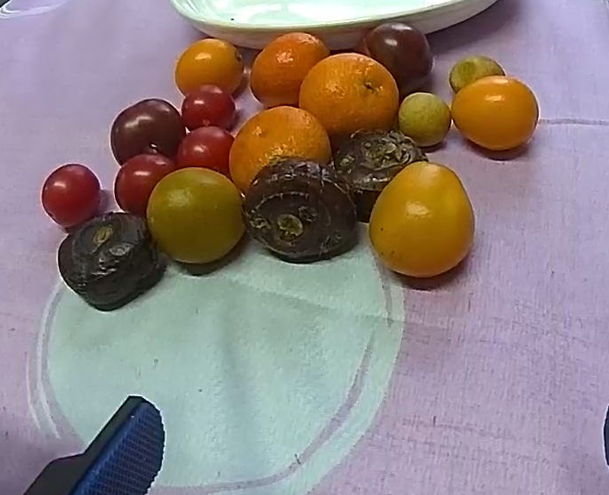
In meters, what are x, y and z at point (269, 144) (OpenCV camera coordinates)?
(-0.015, -0.041, 0.220)

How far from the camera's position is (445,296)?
19.4 centimetres

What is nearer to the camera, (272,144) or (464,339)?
(464,339)

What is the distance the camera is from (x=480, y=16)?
327mm

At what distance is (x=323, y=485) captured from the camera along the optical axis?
0.157m

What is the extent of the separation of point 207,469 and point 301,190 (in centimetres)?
10.1

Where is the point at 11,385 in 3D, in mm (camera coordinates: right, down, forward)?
(-127, 58, 205)

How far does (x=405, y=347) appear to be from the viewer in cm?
18.3

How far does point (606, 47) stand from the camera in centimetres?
27.8

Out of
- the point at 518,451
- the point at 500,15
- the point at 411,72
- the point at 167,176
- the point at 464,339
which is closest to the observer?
the point at 518,451

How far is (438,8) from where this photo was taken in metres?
0.271

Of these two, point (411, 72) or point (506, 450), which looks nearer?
point (506, 450)

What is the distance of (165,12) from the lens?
1.368 feet

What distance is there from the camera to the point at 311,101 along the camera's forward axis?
24.0 centimetres

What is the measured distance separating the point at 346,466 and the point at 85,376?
109 millimetres

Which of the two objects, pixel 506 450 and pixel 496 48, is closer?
pixel 506 450

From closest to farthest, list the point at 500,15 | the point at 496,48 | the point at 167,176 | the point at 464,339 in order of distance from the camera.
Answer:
1. the point at 464,339
2. the point at 167,176
3. the point at 496,48
4. the point at 500,15

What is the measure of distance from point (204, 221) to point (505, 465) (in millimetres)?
137

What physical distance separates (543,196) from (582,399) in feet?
0.313

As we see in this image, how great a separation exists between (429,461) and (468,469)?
0.48 inches

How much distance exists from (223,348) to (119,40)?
30.8 cm

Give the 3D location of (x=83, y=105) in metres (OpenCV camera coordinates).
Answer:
(-0.153, -0.095, 0.344)

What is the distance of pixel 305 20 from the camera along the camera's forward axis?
0.350 metres
